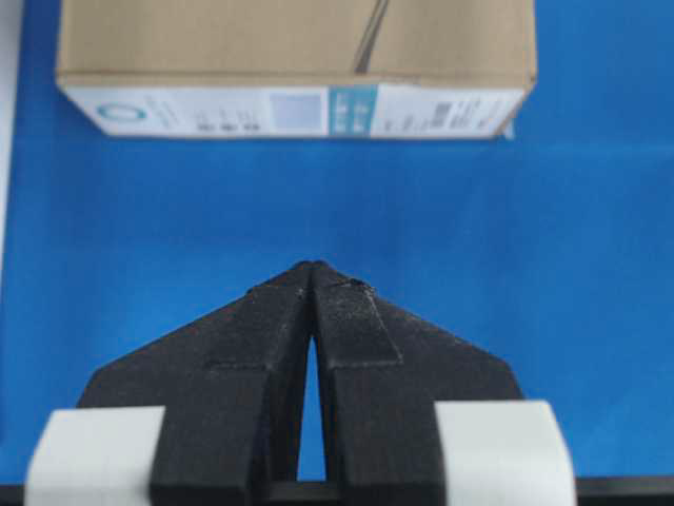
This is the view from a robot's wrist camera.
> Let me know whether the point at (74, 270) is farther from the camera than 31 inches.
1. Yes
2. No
2
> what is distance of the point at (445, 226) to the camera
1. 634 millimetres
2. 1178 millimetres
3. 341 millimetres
3
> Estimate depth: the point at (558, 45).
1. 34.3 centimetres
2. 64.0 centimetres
1
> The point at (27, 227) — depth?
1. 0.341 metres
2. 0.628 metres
1
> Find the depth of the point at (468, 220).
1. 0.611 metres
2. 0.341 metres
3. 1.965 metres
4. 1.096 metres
2
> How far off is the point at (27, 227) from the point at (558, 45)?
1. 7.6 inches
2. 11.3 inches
2
